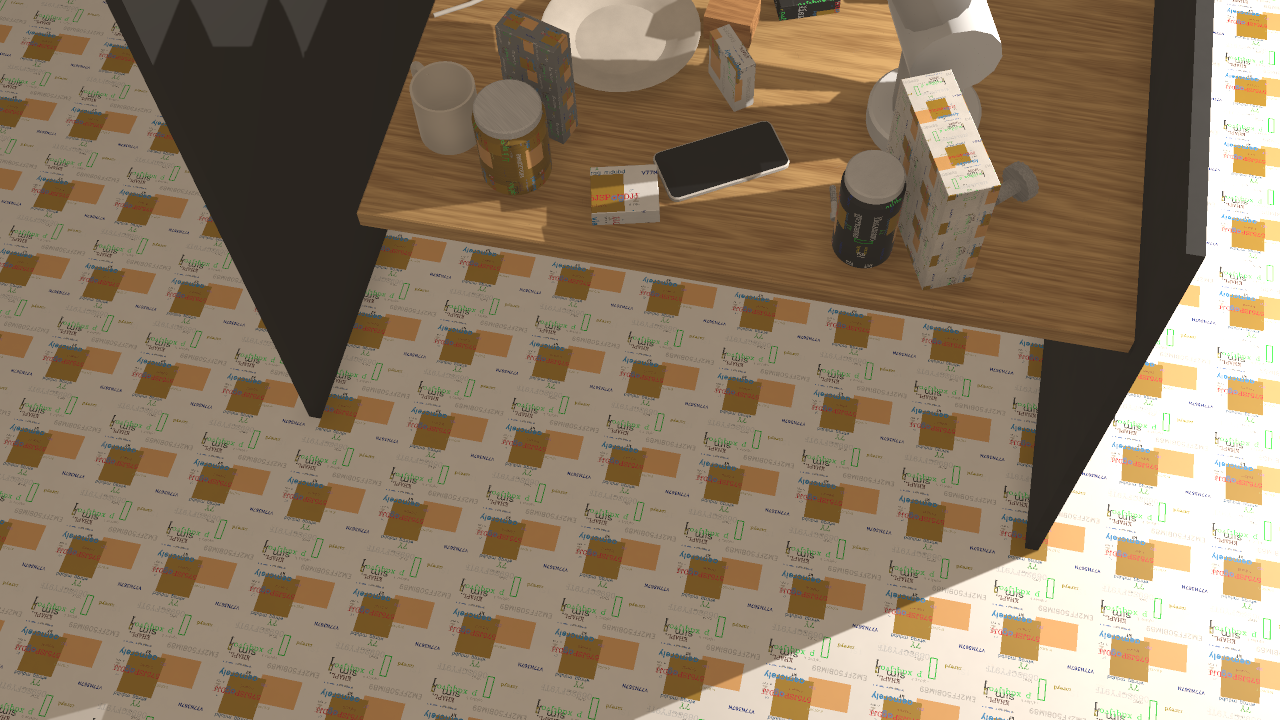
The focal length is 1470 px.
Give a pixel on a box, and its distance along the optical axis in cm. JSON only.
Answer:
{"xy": [624, 194], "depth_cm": 179.0}

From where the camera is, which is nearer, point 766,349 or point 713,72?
point 713,72

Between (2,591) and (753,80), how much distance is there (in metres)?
1.38

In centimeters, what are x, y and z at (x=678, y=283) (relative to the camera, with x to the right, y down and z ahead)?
(6.5, -12.9, 248.6)

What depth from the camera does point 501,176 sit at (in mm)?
1788

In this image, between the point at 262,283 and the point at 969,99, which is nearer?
the point at 969,99

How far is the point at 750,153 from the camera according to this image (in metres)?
1.84

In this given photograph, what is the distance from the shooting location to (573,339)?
2.44 meters

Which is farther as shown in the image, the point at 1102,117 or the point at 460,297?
the point at 460,297

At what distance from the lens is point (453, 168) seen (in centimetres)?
184.8

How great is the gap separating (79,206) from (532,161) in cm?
118.8

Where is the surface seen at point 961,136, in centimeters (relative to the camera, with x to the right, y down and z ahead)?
(35.2, -24.5, 161.3)

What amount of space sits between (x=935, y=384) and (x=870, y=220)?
77.2 centimetres

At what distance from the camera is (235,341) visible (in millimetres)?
2452

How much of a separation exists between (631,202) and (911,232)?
13.24 inches

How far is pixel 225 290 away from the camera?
8.205 ft

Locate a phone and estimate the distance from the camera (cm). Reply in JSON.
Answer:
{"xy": [720, 161], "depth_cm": 183.3}

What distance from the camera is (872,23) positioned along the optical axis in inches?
76.60

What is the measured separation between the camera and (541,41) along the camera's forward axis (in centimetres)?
171.8
